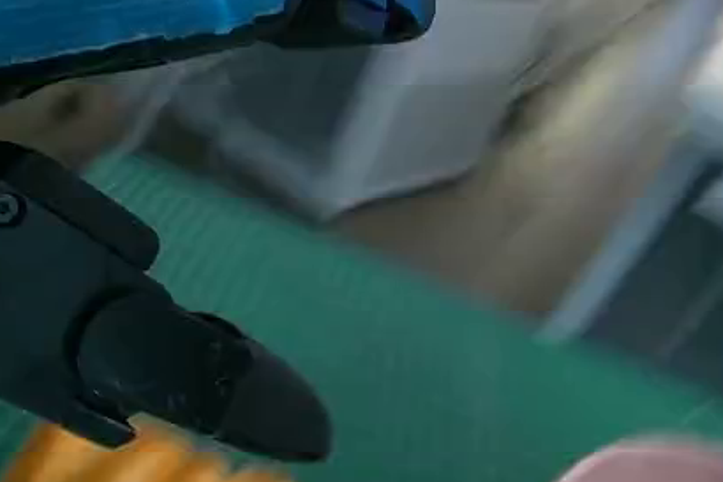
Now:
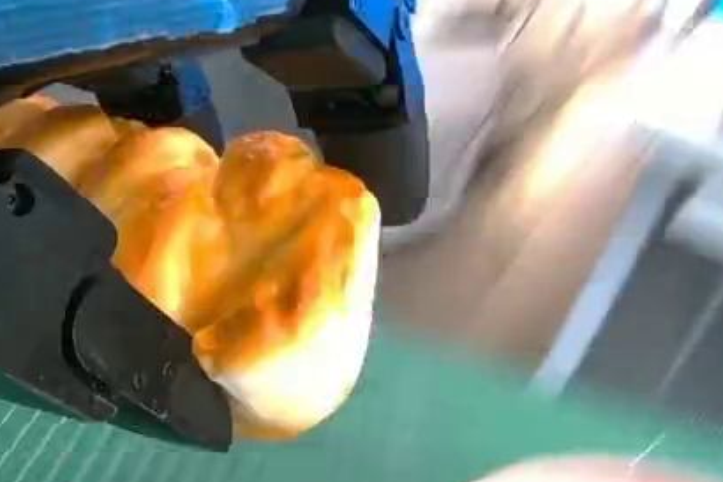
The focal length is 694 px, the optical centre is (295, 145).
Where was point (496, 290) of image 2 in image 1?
[511, 245]
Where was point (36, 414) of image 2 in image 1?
hidden
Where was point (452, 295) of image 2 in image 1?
[469, 247]
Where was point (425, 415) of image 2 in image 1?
[494, 380]
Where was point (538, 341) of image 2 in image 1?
[548, 297]
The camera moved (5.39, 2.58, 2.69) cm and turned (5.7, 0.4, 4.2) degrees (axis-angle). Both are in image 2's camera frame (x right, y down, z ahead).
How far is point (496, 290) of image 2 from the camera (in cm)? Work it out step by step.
Match in image 1: (511, 245)
Lens distortion: small
Corrected for the turn = (511, 245) rotated by (-5.7, -0.4, -4.2) degrees = (519, 300)
Disparity in x = 519 - 496 = 23 px
Pixels from centre = 519 - 295 = 224 px
Depth = (focal length * move right - pixels from centre * move ahead) / disparity = (694 * 5.39 - 224 * 2.69) / 23 = (3740.66 - 602.56) / 23 = 3138.1 / 23 = 136.4 cm
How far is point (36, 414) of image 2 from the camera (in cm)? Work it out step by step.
Match in image 1: hidden, so can't triangulate
Estimated depth: about 27.7 cm
